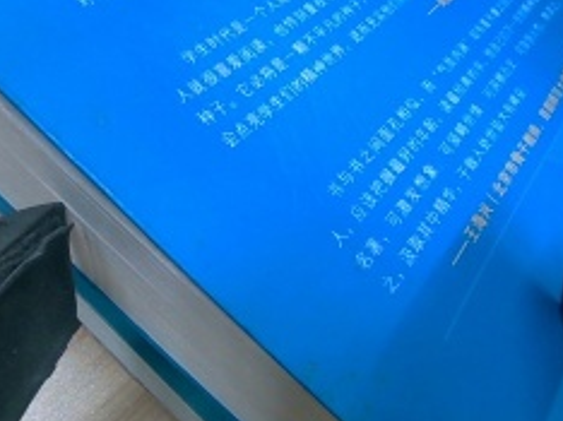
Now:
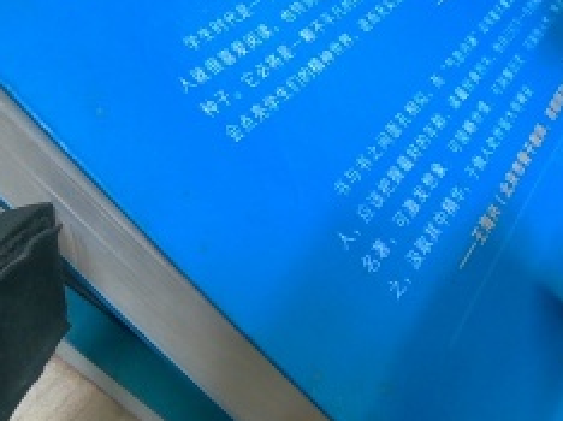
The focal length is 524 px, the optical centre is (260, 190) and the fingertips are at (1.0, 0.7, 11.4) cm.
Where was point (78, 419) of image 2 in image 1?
[104, 404]
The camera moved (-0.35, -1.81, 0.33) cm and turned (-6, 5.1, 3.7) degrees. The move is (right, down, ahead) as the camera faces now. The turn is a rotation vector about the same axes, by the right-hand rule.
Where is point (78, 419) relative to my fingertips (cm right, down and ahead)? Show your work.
Same point in image 1: (104, 404)
Lens distortion: small
With the camera's turn undone = (104, 404) rotated by (6, -5.1, -3.7) degrees = (71, 358)
Disparity in y = 358 - 419 = -61 px
Pixels from centre = 358 - 190 = 168 px
Depth = (focal length × move down - pixels from centre × move ahead) / disparity = (524 × (-1.81) - 168 × 0.33) / (-61) = (-948.44 - 55.44) / (-61) = -1003.88 / (-61) = 16.5 cm
Right of the camera = (x - centre x) × depth / focal length = (78 - 260) × 16.5 / 524 = -5.7 cm
Down from the camera = (y - centre y) × depth / focal length = (419 - 190) × 16.5 / 524 = 7.2 cm
From the fingertips = (right, down, depth) - fingertips = (-5.7, 7.2, 16.5) - (1.0, 0.7, 11.4) = (-6.7, 6.5, 5.1) cm
Between the fingers? no
